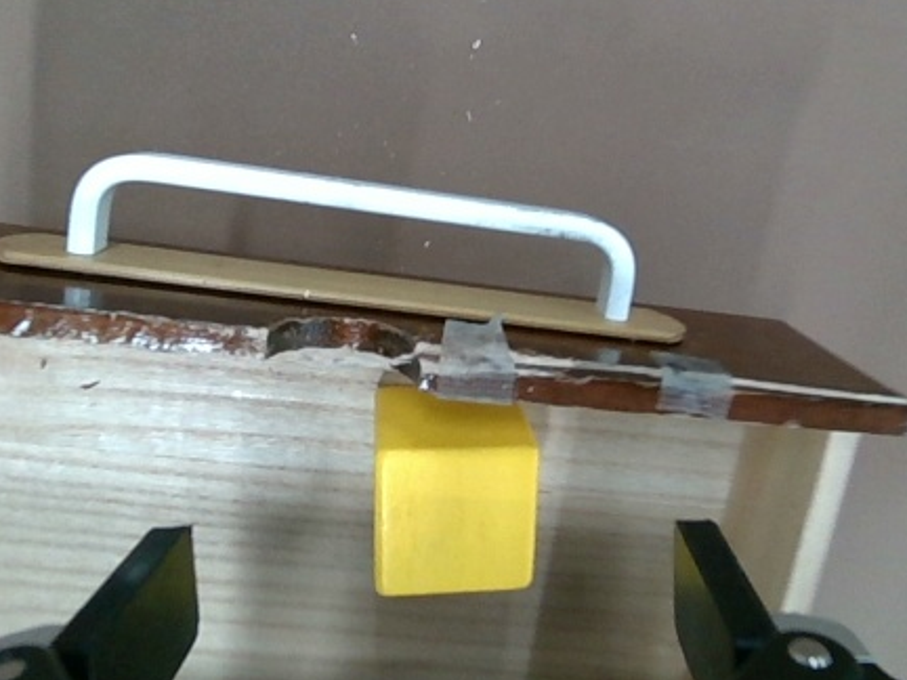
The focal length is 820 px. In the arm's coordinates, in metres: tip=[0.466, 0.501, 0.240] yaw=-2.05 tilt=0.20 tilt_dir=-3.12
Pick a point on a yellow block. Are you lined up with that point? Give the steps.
Yellow block: at (458, 464)
Spot straight below the gripper: (415, 227)
Offset right in the image ~ 0.008 m
Offset up in the image ~ -0.025 m
Image right, in the arm's axes = (cos(yaw), sin(yaw)) = (cos(-2.05), sin(-2.05)) = (-0.461, -0.887)
Image up, in the arm's axes = (-sin(yaw), cos(yaw)) = (0.887, -0.461)
Move = offset right * image right + offset up * image up = 0.008 * (-0.461, -0.887) + (-0.025) * (0.887, -0.461) = (-0.026, 0.004) m
Target = tip + move = (0.466, 0.501) + (-0.026, 0.004) = (0.440, 0.505) m
Length of the move = sqrt((-0.026)**2 + 0.004**2) = 0.026 m
Lined up (within 0.02 m)? 0.026 >= 0.02, so no
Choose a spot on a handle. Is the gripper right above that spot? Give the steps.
Handle: at (141, 166)
Spot straight below the gripper: (415, 227)
Offset right in the image ~ -0.076 m
Offset up in the image ~ 0.061 m
Image right, in the arm's axes = (cos(yaw), sin(yaw)) = (cos(-2.05), sin(-2.05)) = (-0.461, -0.887)
Image up, in the arm's axes = (-sin(yaw), cos(yaw)) = (0.887, -0.461)
Move = offset right * image right + offset up * image up = -0.076 * (-0.461, -0.887) + 0.061 * (0.887, -0.461) = (0.089, 0.039) m
Target = tip + move = (0.466, 0.501) + (0.089, 0.039) = (0.555, 0.540) m
Length of the move = sqrt(0.089**2 + 0.039**2) = 0.097 m
Lined up (within 0.02 m)? 0.097 >= 0.02, so no
